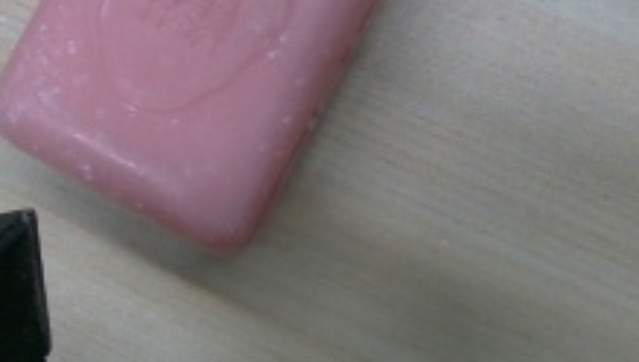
depth to the soap at 208,24 ... 10.7 centimeters
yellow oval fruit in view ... No
deeper object, the spot at pixel 115,112 vs the spot at pixel 307,197 ... The spot at pixel 307,197
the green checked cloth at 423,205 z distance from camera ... Not visible
